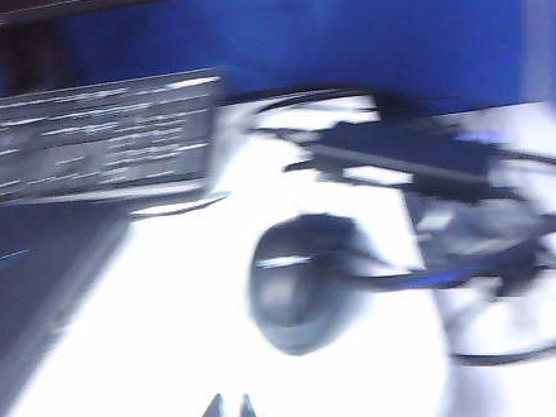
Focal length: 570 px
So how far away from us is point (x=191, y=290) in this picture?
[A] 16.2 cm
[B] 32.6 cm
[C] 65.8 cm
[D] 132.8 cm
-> B
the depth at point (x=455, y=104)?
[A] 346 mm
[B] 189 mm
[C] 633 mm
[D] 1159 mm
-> C
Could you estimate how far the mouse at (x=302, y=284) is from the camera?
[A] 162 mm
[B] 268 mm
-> B
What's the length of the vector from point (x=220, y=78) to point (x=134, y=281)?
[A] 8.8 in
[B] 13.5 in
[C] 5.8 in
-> A
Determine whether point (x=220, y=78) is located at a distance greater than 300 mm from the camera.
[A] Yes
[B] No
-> A
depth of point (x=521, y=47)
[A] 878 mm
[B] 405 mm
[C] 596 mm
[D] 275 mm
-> C
